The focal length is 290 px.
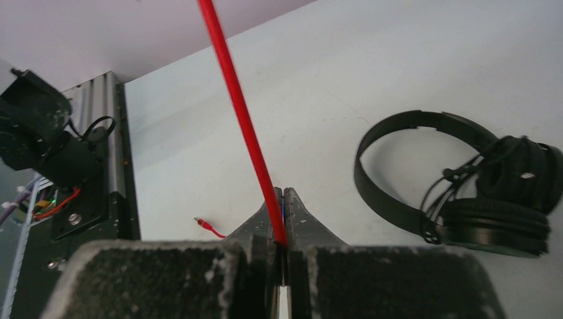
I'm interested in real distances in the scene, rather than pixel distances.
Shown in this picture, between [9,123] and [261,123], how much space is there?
280mm

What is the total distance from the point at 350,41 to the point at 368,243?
1.205 feet

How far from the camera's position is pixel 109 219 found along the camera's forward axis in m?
0.35

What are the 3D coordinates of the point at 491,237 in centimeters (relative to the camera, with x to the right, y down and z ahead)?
(14.6, 5.5, 19.9)

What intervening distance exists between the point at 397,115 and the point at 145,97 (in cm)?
43.9

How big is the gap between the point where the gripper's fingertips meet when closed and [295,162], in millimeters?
205

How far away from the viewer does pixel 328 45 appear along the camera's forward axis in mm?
505

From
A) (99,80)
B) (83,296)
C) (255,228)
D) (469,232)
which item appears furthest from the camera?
(99,80)

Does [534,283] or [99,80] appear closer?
[534,283]

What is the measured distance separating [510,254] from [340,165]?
17.3cm

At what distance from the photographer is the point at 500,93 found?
0.35m

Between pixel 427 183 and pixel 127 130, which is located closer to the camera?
pixel 427 183

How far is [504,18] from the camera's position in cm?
44.7

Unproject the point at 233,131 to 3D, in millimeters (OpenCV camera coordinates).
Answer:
(-73, -41, 413)

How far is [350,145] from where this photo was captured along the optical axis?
0.35 meters

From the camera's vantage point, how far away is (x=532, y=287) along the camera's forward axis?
222 mm

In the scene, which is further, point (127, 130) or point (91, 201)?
point (127, 130)

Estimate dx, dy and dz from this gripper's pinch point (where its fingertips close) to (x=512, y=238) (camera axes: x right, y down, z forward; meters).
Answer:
(0.158, 0.036, 0.045)

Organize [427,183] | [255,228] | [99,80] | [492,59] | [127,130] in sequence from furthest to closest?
1. [99,80]
2. [127,130]
3. [492,59]
4. [427,183]
5. [255,228]

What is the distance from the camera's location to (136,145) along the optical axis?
440 mm

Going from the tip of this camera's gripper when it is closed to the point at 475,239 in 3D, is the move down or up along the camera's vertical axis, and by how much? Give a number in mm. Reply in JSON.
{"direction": "down", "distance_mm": 40}

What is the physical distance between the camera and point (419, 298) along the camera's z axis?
0.099 ft

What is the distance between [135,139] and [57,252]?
0.609ft

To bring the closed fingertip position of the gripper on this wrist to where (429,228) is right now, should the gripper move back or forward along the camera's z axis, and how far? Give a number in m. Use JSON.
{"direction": "forward", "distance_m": 0.078}

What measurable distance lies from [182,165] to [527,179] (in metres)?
0.37

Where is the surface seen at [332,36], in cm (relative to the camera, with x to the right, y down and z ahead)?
(8.9, -22.7, 52.2)

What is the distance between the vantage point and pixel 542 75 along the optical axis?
35.7 cm
